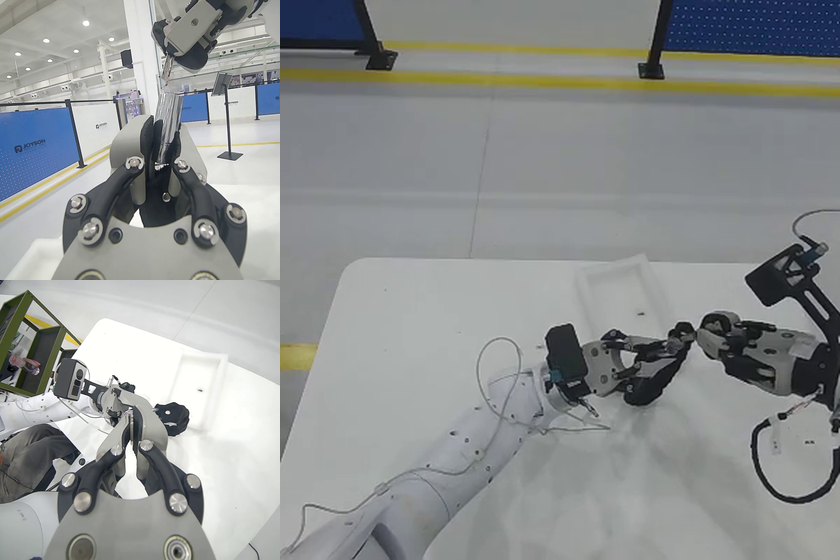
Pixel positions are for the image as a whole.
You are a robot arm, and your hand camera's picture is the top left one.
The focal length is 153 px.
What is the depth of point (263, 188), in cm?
44.5
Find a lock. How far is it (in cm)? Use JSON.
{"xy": [166, 126], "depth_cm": 11.2}
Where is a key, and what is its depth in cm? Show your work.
Location: (166, 68)
Opposite edges: (164, 80), (170, 56)
Apparent size = √((170 - 164)² + (80 - 56)²) = 25 px
Real size ≈ 2.1 cm
Distance = focal length · real size / apparent size = 153 · 2.1 / 25 = 12.9 cm
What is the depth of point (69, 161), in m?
2.493
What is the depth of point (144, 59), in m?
4.650
